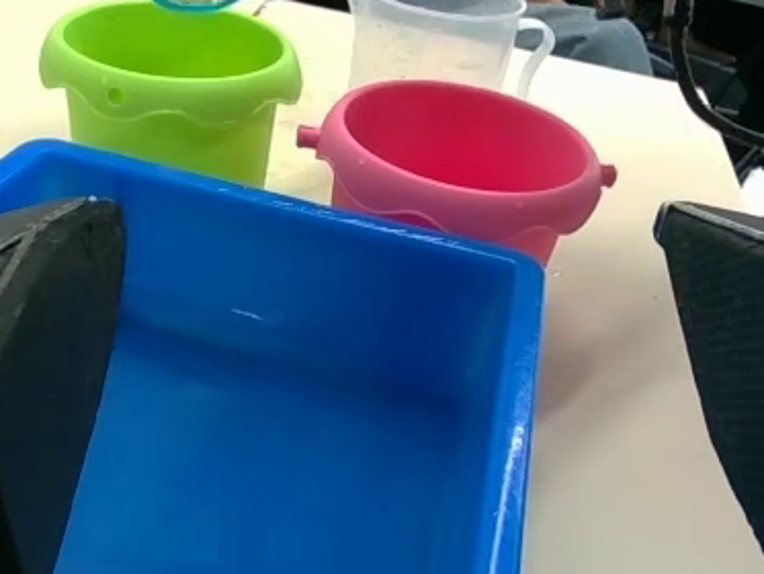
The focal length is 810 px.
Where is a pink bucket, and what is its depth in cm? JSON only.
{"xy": [465, 160], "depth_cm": 37.7}
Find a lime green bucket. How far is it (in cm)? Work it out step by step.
Position in the image: (175, 89)
Endpoints: (44, 49), (275, 107)
Size in the image = √((275 - 44)² + (107 - 49)²) = 238 px
Physical size ≈ 10.0 cm
Distance = focal length × physical size / size in the image = 810 × 10.0 / 238 = 34.0 cm
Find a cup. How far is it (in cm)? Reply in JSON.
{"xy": [435, 23], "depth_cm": 39.0}
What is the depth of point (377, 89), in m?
0.36
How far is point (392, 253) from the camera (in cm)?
28.0
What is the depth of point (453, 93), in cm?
36.4
